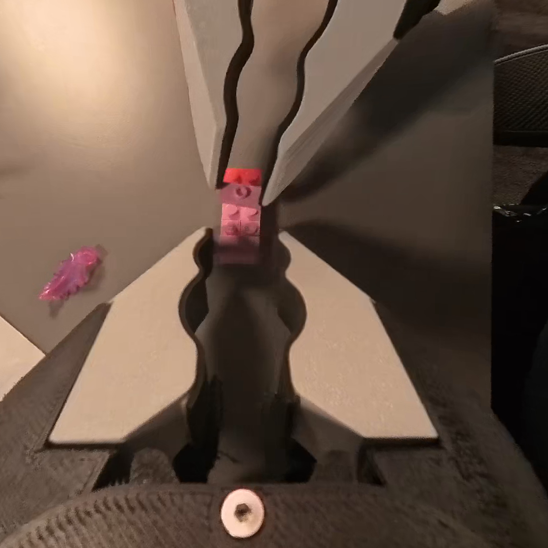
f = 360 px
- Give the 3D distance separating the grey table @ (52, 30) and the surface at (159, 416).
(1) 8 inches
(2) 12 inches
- (1)
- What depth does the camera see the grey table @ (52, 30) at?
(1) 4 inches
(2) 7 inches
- (2)
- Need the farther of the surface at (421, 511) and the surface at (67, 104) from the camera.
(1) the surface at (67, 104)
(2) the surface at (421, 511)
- (1)
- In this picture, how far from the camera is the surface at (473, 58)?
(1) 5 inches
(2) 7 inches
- (2)
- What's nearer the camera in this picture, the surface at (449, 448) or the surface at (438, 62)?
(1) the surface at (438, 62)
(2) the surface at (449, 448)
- (2)
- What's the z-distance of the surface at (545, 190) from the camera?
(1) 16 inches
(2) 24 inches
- (1)
